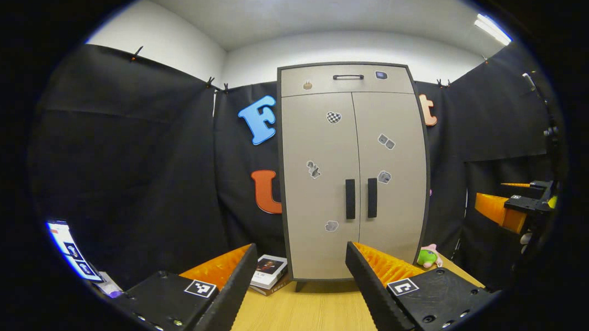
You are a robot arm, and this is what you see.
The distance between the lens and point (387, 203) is 53.5 centimeters.
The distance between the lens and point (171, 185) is 73.3 centimeters.
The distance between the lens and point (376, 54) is 129.2 centimeters.
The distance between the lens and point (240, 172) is 109.8 centimeters.
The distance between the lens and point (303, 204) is 57.6 centimeters.
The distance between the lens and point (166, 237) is 64.1 centimeters.
